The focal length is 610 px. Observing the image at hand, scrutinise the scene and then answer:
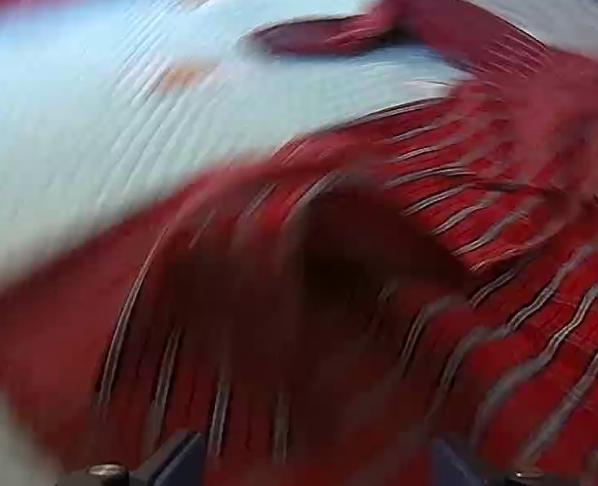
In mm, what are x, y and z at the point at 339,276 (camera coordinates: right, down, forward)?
(21, 17, 310)

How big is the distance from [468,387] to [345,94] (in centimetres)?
43.5

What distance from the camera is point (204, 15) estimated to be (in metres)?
0.938

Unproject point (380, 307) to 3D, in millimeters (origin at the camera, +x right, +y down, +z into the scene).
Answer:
(42, 33, 307)

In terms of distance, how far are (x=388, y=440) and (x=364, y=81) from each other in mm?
500

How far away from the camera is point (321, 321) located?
11.71 inches

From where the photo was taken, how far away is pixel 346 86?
25.91 inches

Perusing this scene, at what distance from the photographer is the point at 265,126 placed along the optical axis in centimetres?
57.9

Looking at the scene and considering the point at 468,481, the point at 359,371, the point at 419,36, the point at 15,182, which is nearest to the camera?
the point at 468,481

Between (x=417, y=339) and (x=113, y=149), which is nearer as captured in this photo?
(x=417, y=339)

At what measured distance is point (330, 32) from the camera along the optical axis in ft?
2.560

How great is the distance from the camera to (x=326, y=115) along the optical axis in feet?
1.971

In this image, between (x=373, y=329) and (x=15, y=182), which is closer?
(x=373, y=329)

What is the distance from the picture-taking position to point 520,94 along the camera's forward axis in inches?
24.55

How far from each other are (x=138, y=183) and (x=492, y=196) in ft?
0.920

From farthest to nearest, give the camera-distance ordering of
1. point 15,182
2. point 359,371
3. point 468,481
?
point 15,182 → point 359,371 → point 468,481

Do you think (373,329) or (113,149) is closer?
(373,329)

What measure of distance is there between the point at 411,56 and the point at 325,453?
607 millimetres

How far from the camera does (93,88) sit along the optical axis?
2.196ft

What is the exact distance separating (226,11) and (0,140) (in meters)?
0.531

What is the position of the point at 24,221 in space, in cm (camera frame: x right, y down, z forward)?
(-21.4, -2.1, 43.8)

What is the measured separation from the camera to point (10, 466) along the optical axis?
0.238 m

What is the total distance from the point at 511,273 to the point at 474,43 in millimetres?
450
